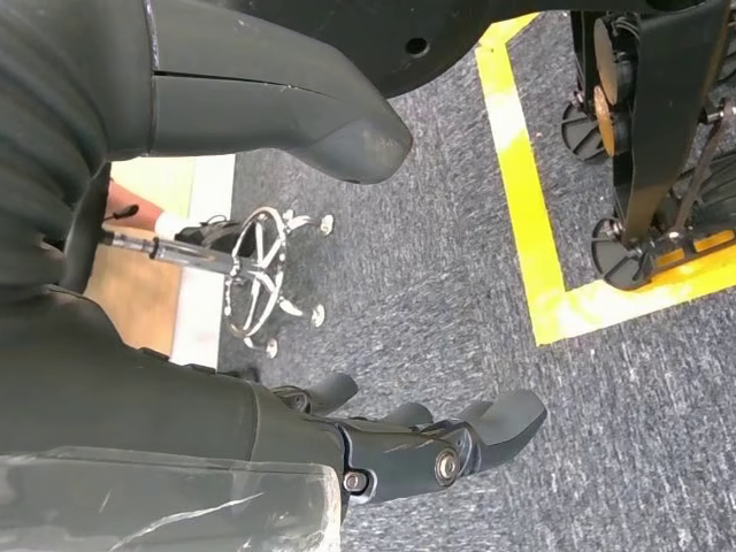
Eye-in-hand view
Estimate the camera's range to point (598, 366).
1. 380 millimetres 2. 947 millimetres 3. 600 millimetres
3.
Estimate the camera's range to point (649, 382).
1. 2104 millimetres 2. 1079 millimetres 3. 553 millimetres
3.
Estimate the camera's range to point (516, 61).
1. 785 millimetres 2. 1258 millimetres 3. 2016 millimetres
1.
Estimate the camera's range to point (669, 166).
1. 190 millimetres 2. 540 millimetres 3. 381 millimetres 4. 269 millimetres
3.
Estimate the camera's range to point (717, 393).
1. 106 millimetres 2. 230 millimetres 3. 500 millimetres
3.
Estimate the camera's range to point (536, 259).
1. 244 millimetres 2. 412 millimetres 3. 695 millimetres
3.
